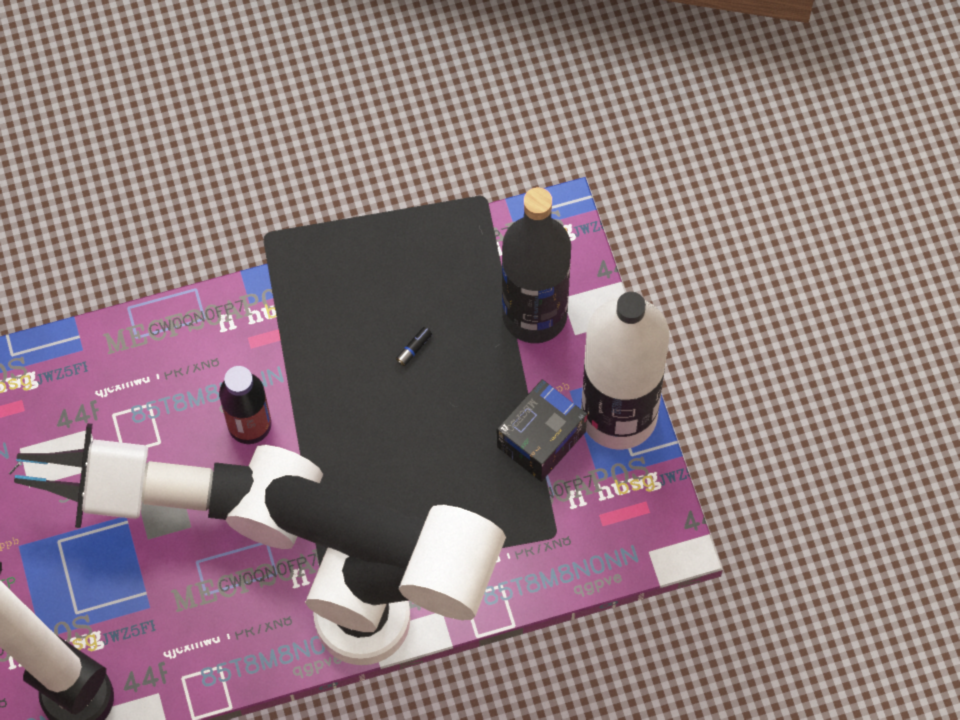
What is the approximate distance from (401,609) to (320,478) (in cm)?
17.0

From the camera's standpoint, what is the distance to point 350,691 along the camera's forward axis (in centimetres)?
365.9

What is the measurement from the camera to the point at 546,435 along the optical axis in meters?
2.948

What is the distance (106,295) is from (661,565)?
1246 millimetres

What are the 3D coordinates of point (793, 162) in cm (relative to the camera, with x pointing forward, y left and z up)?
(396.4, -47.0, 29.6)

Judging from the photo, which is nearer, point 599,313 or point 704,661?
point 599,313

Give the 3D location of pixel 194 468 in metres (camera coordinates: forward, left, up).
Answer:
(2.891, 0.312, -0.119)

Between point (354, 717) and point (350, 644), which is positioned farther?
point (354, 717)

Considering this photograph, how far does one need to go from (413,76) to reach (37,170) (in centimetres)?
58.5

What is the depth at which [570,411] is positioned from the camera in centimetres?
295.9

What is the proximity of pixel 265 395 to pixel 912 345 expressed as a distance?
1255mm

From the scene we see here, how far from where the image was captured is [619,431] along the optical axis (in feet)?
9.685

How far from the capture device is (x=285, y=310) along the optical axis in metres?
3.073

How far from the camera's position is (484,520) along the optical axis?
102.18 inches

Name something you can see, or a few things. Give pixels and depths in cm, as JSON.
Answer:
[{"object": "box", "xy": [541, 430], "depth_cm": 295.1}, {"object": "bottle", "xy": [624, 371], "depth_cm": 278.9}]

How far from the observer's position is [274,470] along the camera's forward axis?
2.878 meters

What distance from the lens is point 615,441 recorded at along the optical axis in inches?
117.41

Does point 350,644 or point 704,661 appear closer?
point 350,644
